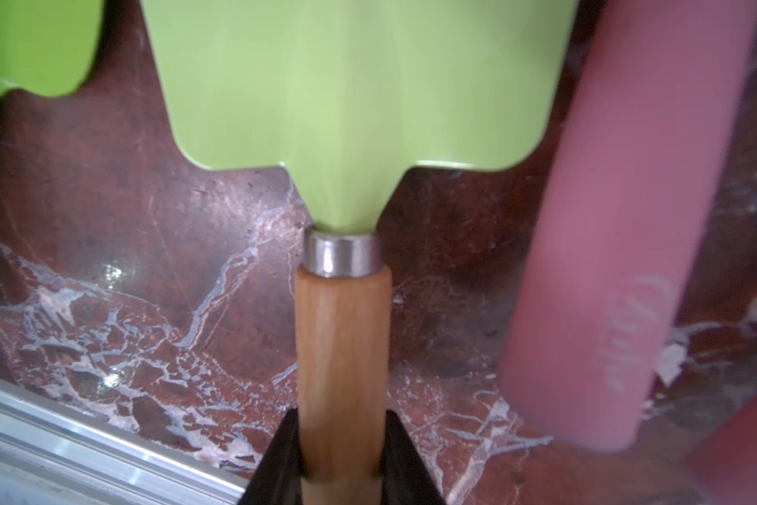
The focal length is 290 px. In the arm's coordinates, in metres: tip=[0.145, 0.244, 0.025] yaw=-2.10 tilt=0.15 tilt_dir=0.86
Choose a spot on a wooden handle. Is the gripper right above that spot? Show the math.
Wooden handle: pixel (341, 307)
Spot straight below the gripper: (341, 421)
Error right in the picture ~ 0.002 m
Error up in the picture ~ 0.050 m
Picture right, in the arm's axes = (cos(yaw), sin(yaw)) = (cos(-2.10), sin(-2.10)) = (-0.505, -0.863)
Picture up, in the arm's axes = (-sin(yaw), cos(yaw)) = (0.863, -0.505)
Move = error right * picture right + error up * picture up = 0.002 * (-0.505, -0.863) + 0.050 * (0.863, -0.505) = (0.042, -0.027) m
Target = tip + move = (0.145, 0.244) + (0.042, -0.027) = (0.187, 0.217) m
Distance to move = sqrt(0.042**2 + (-0.027)**2) = 0.050 m
Lined up (within 0.02 m)? 0.050 >= 0.02, so no
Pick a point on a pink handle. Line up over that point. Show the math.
Pink handle: pixel (644, 142)
Spot straight below the gripper: (341, 421)
Error right in the picture ~ 0.052 m
Error up in the picture ~ 0.083 m
Picture right, in the arm's axes = (cos(yaw), sin(yaw)) = (cos(-2.10), sin(-2.10)) = (-0.505, -0.863)
Picture up, in the arm's axes = (-sin(yaw), cos(yaw)) = (0.863, -0.505)
Move = error right * picture right + error up * picture up = 0.052 * (-0.505, -0.863) + 0.083 * (0.863, -0.505) = (0.045, -0.087) m
Target = tip + move = (0.145, 0.244) + (0.045, -0.087) = (0.190, 0.157) m
Distance to move = sqrt(0.045**2 + (-0.087)**2) = 0.098 m
Already lined up (within 0.02 m)? 0.098 >= 0.02, so no
